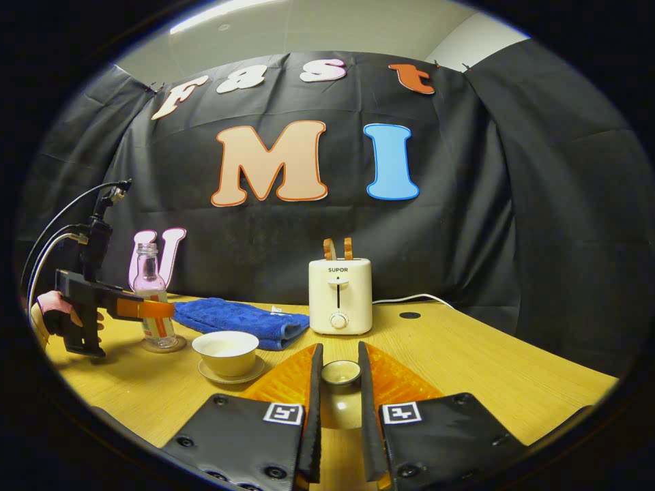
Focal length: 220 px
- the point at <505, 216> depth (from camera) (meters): 0.541
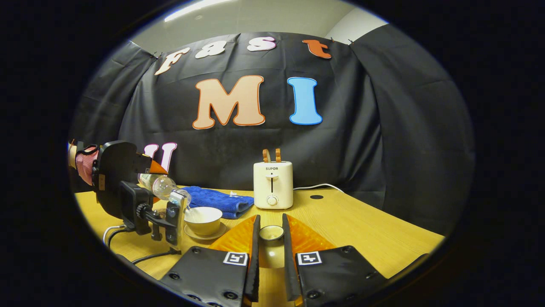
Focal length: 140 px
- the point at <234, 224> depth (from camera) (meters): 0.315
